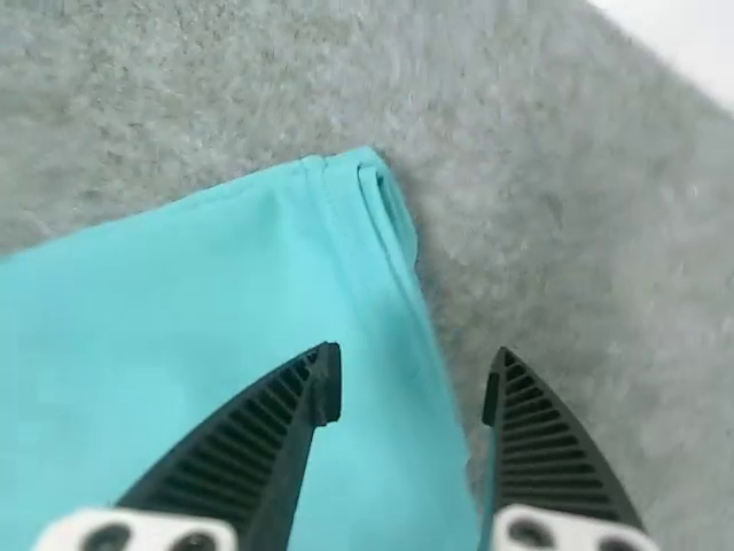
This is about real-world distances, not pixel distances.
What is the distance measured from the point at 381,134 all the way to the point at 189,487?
0.162m

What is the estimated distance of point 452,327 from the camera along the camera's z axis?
214 mm

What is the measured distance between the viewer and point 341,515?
19.4cm

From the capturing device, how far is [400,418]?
204 millimetres

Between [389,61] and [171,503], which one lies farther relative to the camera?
[389,61]

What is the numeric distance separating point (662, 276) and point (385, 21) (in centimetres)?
16.6

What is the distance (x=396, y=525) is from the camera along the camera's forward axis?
0.662 feet

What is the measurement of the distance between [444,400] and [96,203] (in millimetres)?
150

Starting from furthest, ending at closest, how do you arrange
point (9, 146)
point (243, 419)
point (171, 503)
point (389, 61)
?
point (389, 61), point (9, 146), point (243, 419), point (171, 503)

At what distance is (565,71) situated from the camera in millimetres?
233

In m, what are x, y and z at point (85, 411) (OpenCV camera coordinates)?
(-0.103, 0.048, 0.182)

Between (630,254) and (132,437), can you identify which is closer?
(132,437)

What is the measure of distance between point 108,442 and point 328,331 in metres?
0.086

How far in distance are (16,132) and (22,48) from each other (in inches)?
1.23

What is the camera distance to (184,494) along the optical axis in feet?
0.269

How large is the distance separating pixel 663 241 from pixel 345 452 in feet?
0.559

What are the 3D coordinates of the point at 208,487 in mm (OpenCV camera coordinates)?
(-27, 34, 84)

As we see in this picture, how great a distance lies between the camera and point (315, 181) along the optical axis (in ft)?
0.656

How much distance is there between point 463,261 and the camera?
0.711 feet

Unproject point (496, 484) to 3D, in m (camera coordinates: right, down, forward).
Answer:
(0.020, 0.035, 0.086)

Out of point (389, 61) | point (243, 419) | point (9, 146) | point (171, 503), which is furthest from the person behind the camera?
point (389, 61)

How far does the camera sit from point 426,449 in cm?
20.5
